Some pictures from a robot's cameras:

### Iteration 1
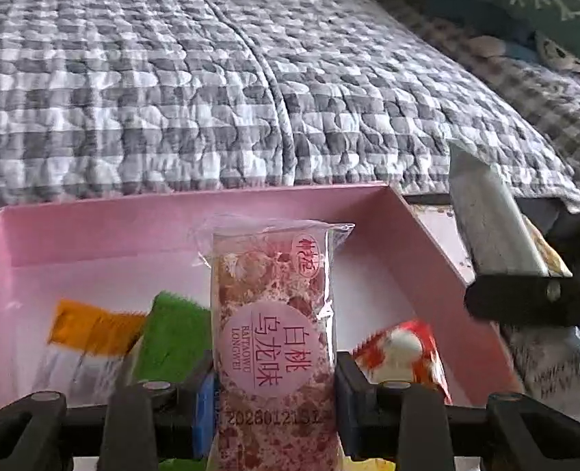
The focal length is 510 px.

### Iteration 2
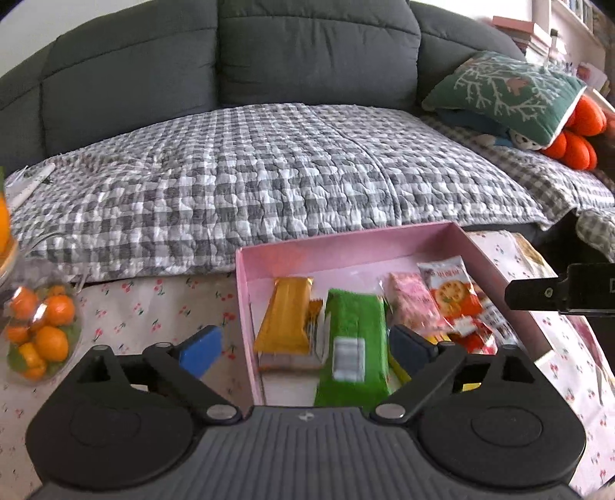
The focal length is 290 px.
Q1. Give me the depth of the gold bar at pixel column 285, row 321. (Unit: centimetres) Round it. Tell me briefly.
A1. Around 22 centimetres.

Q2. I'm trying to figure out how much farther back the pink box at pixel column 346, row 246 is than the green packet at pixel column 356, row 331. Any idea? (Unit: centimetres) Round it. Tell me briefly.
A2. Looks like 9 centimetres.

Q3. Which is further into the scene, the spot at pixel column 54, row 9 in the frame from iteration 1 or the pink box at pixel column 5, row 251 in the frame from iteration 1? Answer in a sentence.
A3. The spot at pixel column 54, row 9 in the frame from iteration 1 sits farther back.

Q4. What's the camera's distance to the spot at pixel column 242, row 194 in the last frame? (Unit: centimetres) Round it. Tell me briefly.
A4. 30 centimetres from the camera.

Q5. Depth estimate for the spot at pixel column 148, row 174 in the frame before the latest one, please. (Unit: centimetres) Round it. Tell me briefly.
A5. Maybe 30 centimetres.

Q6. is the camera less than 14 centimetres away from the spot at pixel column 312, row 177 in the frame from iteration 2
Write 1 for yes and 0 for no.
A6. 0

